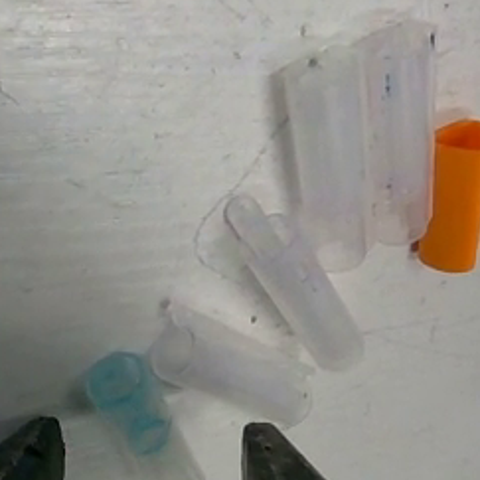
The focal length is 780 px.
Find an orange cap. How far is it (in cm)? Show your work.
Pixel: (465, 145)
Edges: (446, 271), (468, 121)
Apparent size = sqrt((468 - 446)**2 + (271 - 121)**2) = 152 px
Actual size ~ 3.1 cm
Depth = focal length * actual size / apparent size = 780 * 3.1 / 152 = 15.9 cm
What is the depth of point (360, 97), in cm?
12.9
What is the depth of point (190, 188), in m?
0.133
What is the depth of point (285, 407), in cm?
17.6
